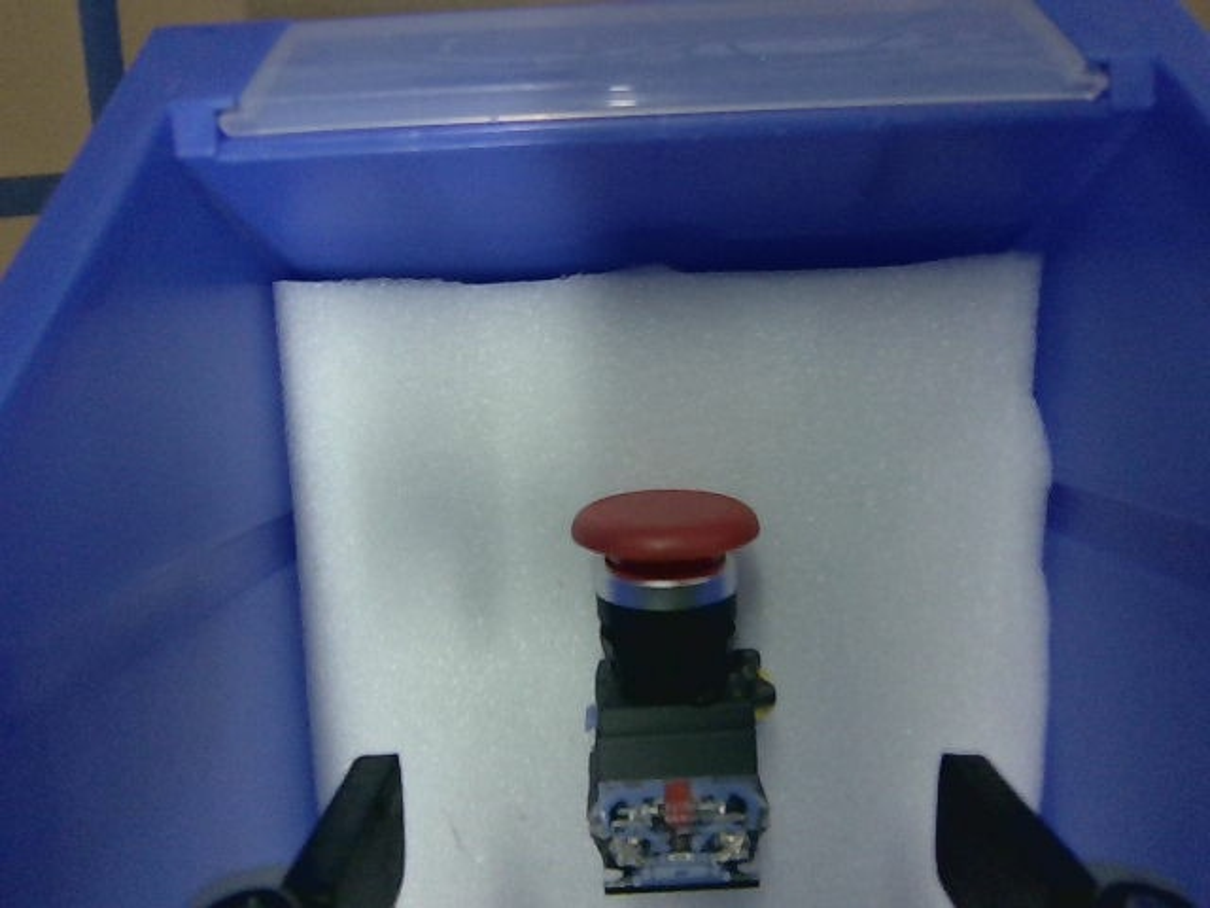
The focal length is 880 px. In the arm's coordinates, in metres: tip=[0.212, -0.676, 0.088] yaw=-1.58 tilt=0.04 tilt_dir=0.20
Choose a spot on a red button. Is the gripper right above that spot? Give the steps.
Red button: at (674, 528)
Where the gripper would land: (673, 738)
Offset right in the image ~ 0.001 m
Offset up in the image ~ 0.043 m
Image right, in the arm's axes = (cos(yaw), sin(yaw)) = (cos(-1.58), sin(-1.58)) = (-0.009, -1.000)
Image up, in the arm's axes = (-sin(yaw), cos(yaw)) = (1.000, -0.009)
Move = offset right * image right + offset up * image up = 0.001 * (-0.009, -1.000) + 0.043 * (1.000, -0.009) = (0.043, -0.001) m
Target = tip + move = (0.212, -0.676) + (0.043, -0.001) = (0.255, -0.677) m
Length of the move = sqrt(0.043**2 + (-0.001)**2) = 0.043 m
Lined up (within 0.02 m)? 0.043 >= 0.02, so no
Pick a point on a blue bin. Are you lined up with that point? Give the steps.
Blue bin: at (157, 751)
Where the gripper would land: (673, 738)
Offset right in the image ~ -0.088 m
Offset up in the image ~ 0.010 m
Image right, in the arm's axes = (cos(yaw), sin(yaw)) = (cos(-1.58), sin(-1.58)) = (-0.009, -1.000)
Image up, in the arm's axes = (-sin(yaw), cos(yaw)) = (1.000, -0.009)
Move = offset right * image right + offset up * image up = -0.088 * (-0.009, -1.000) + 0.010 * (1.000, -0.009) = (0.011, 0.088) m
Target = tip + move = (0.212, -0.676) + (0.011, 0.088) = (0.223, -0.588) m
Length of the move = sqrt(0.011**2 + 0.088**2) = 0.089 m
Lined up (within 0.02 m)? 0.089 >= 0.02, so no
